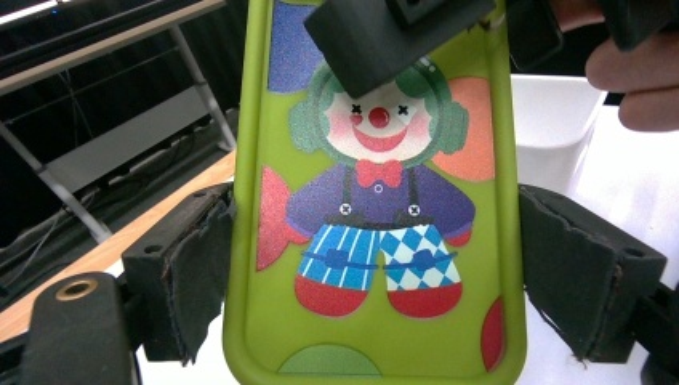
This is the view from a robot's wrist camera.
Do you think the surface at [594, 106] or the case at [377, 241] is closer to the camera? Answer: The case at [377, 241].
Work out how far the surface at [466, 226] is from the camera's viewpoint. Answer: 8.2 centimetres.
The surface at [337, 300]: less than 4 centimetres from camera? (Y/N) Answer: N.
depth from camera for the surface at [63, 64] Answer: 88.8 centimetres.
